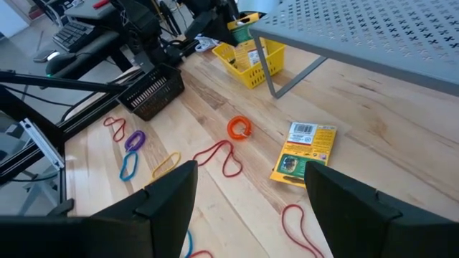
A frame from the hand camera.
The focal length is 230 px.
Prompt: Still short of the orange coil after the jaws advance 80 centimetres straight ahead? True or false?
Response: False

